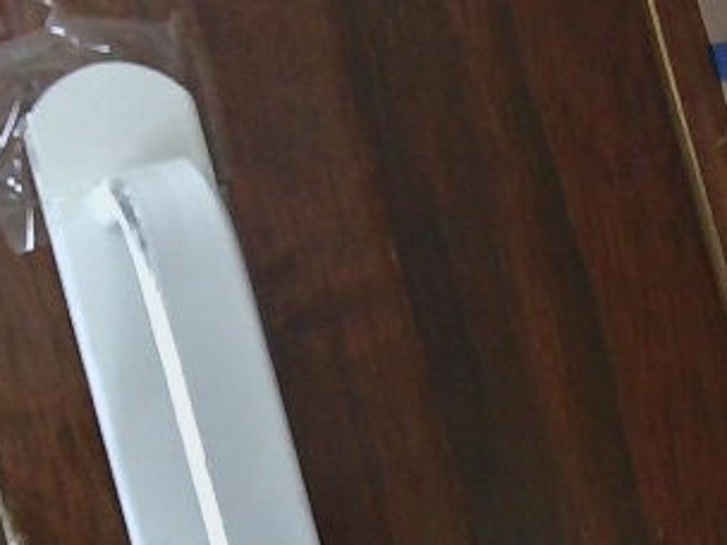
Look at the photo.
(1) At what distance from the camera does pixel column 125, row 441 appear?
(A) 7.0 inches
(B) 33.7 inches
(C) 15.4 inches
Solution: A
(2) Which is closer to where the photo was taken from, pixel column 15, row 80 or pixel column 711, row 484?
(A) pixel column 15, row 80
(B) pixel column 711, row 484
Solution: A
(3) Compute the depth of pixel column 697, row 343 in camera coordinates.
(A) 22.7 inches
(B) 10.9 inches
Solution: B
(4) What distance is pixel column 166, row 92 from the camera at?
(A) 4.9 inches
(B) 7.6 inches
(C) 11.9 inches
(D) 3.2 inches
Solution: B
(5) what's the real distance pixel column 125, row 441 to pixel column 276, row 166
(A) 1.4 inches
(B) 2.4 inches
Solution: B
(6) Work out which of pixel column 505, row 22 and pixel column 276, row 166 is closer to the camera.
(A) pixel column 505, row 22
(B) pixel column 276, row 166
Solution: B
